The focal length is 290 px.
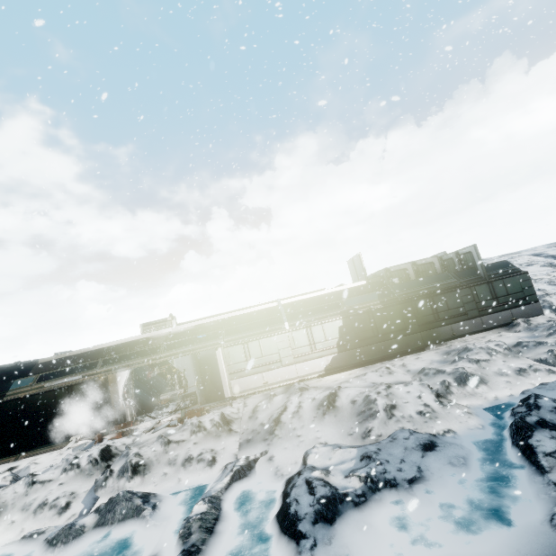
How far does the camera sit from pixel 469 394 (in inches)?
428

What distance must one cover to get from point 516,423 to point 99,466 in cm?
1425

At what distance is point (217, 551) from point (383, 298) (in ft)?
45.7

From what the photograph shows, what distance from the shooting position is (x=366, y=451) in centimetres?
873

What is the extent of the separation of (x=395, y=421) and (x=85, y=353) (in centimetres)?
1824

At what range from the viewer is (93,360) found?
1747 cm

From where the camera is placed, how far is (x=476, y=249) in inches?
681

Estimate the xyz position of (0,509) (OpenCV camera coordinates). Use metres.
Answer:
(-9.56, 7.99, 9.86)

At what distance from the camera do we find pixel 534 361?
12191 millimetres

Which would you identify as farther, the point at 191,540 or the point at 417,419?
the point at 417,419

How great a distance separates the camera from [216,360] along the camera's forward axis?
15.8 metres

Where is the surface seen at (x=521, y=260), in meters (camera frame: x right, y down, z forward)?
(31.10, -2.18, 37.25)

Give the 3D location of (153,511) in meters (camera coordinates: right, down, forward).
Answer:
(-3.69, 6.92, 8.54)

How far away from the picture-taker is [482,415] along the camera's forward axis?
9.81 meters

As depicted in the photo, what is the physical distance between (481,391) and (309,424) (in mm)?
6550

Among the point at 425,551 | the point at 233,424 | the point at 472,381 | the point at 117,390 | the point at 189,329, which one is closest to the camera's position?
the point at 425,551

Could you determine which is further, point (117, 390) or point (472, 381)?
point (117, 390)

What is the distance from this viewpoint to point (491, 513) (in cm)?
614

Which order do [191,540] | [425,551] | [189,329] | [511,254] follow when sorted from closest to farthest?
[425,551] < [191,540] < [189,329] < [511,254]

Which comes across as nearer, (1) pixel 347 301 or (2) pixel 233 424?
(2) pixel 233 424

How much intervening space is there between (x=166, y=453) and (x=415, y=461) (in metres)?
8.84

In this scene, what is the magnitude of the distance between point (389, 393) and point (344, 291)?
8.69 metres

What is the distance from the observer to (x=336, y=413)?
36.8ft
